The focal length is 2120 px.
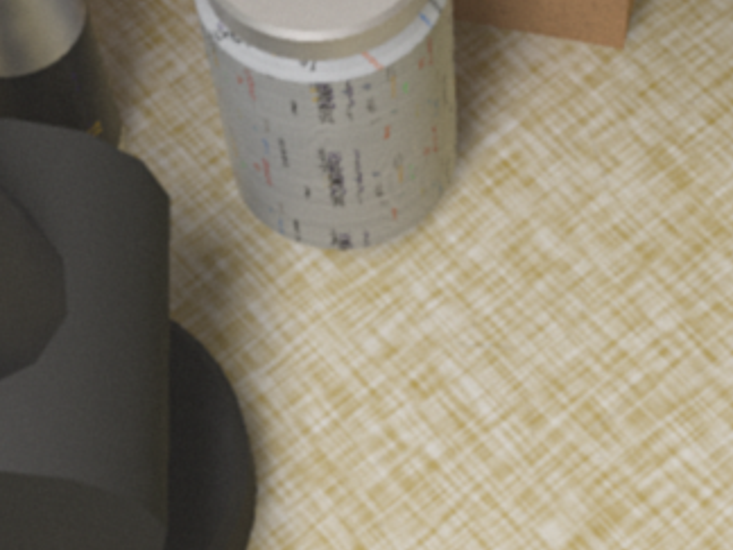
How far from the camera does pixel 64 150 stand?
0.608 meters

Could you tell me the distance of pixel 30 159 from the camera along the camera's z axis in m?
0.602

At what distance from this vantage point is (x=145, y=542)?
1.981 feet

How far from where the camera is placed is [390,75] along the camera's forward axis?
66.4 centimetres

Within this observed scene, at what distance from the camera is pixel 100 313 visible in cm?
59.2

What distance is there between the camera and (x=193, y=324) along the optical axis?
29.42 inches

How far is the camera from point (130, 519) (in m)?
0.588

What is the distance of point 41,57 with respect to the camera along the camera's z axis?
27.13 inches

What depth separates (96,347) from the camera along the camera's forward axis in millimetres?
586
